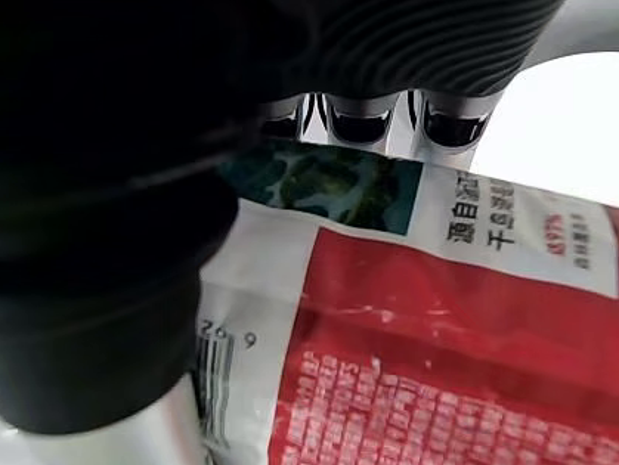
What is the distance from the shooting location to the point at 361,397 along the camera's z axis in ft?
0.24

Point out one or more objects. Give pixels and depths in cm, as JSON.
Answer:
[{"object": "bottle", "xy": [501, 397], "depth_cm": 7.0}]

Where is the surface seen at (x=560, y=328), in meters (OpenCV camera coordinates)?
(0.042, 0.016, 0.073)

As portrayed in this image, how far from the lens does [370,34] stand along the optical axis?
2.49 inches

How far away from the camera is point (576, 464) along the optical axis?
0.07 m

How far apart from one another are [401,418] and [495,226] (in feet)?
0.13

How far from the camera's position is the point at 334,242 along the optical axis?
8.4 centimetres

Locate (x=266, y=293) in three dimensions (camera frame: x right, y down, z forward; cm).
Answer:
(-0.8, 1.1, 8.0)

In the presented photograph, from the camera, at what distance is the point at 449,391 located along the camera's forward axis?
7.1 centimetres

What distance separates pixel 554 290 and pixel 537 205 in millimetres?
20

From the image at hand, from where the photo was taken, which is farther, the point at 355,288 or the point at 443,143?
the point at 443,143

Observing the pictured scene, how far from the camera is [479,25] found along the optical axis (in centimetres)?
6.4

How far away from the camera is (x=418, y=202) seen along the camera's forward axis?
3.49 inches

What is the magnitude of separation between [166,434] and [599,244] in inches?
3.26

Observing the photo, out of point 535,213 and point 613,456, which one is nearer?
point 613,456

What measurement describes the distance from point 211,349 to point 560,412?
2.31 inches

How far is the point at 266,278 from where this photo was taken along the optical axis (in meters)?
0.08

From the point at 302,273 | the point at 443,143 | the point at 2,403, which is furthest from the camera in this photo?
the point at 443,143
